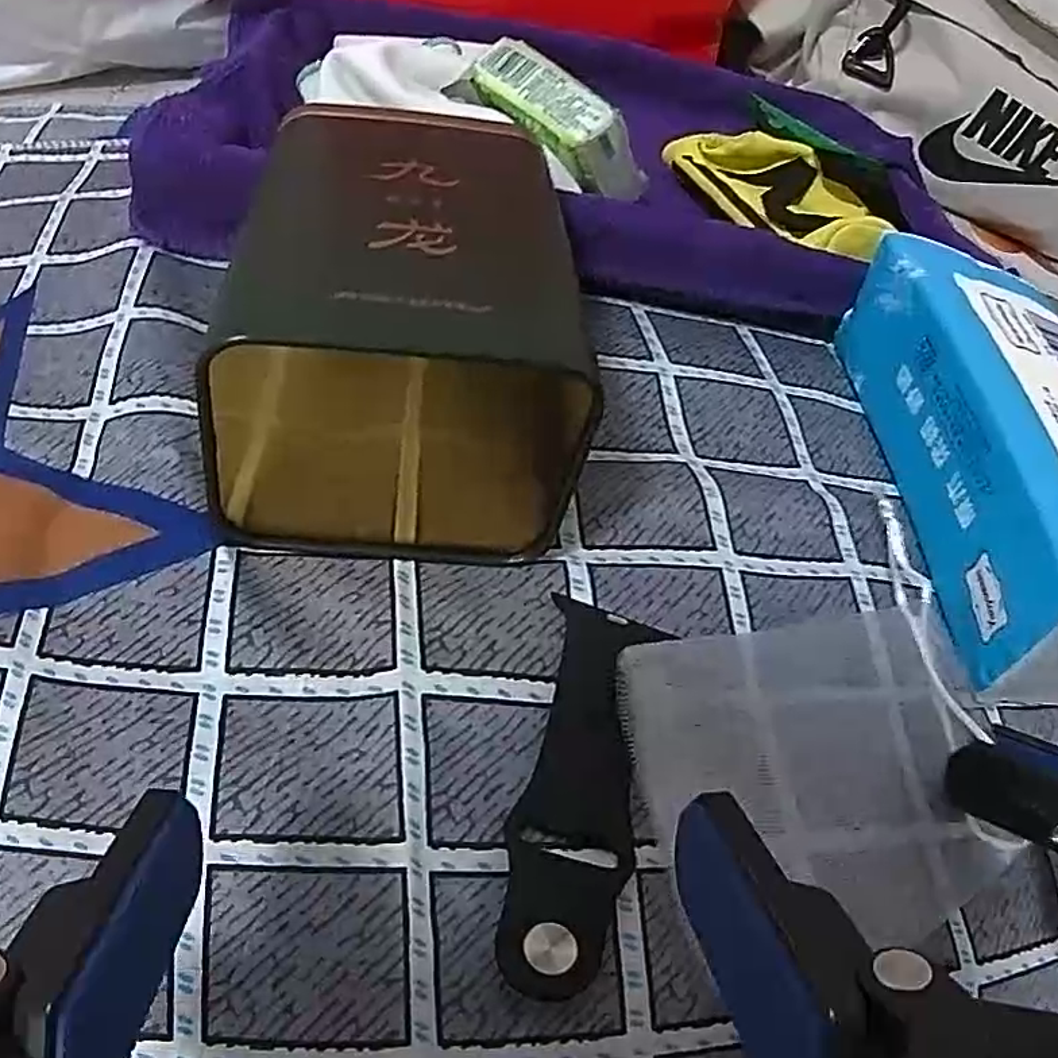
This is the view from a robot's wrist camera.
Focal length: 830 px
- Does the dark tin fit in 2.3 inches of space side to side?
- no
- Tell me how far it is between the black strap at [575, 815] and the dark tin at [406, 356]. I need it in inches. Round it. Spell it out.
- four inches
